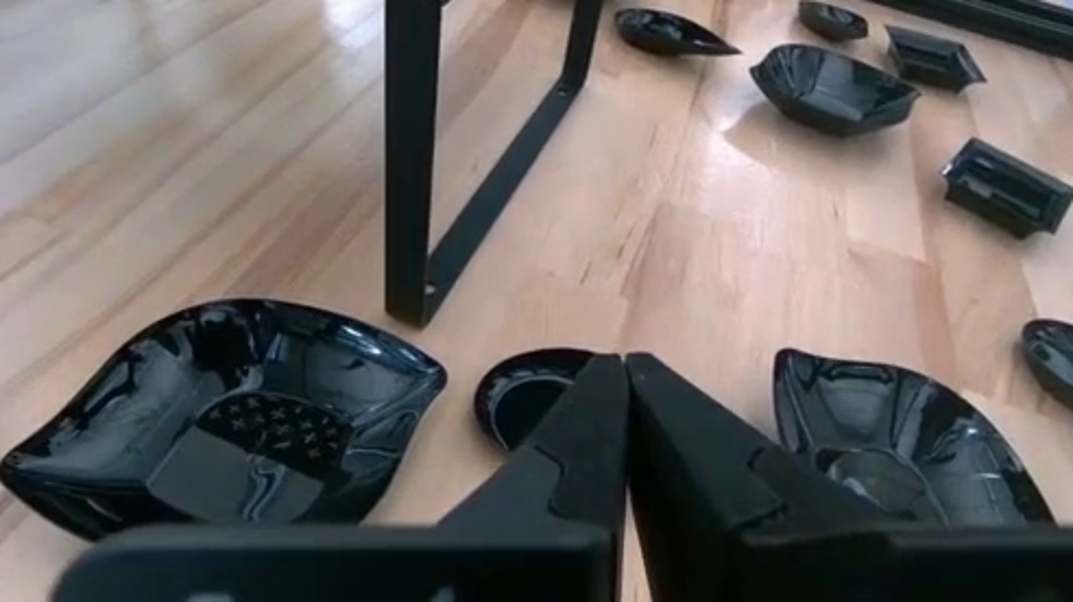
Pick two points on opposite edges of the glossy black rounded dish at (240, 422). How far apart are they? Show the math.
True size: about 10.0 cm
Edges: (44, 426), (431, 402)
Size in the image = sqrt((431 - 44)^2 + (426 - 402)^2) = 388 px
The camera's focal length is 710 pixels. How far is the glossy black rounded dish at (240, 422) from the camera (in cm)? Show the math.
Depth = focal length * true size / size in the image = 710 * 10.0 / 388 = 18.3 cm
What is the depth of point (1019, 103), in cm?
51.1
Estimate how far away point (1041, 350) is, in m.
0.301
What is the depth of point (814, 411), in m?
0.234
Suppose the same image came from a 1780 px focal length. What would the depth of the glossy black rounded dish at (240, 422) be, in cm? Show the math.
Depth = focal length * true size / size in the image = 1780 * 10.0 / 388 = 45.9 cm
